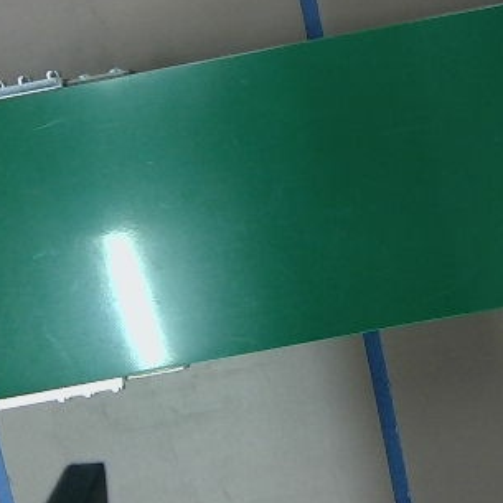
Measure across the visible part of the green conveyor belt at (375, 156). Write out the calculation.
True span: about 14.8 cm
Edge pixels: (354, 33), (405, 322)
Span in pixels = sqrt((405 - 354)^2 + (322 - 33)^2) = 293 px
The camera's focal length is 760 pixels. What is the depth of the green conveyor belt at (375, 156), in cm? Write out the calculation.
Depth = focal length * true span / span in pixels = 760 * 14.8 / 293 = 38.4 cm
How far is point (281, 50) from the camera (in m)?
0.379
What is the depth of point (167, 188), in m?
0.386
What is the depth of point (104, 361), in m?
0.392
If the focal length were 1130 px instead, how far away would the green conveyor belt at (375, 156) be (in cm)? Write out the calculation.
Depth = focal length * true span / span in pixels = 1130 * 14.8 / 293 = 57.1 cm
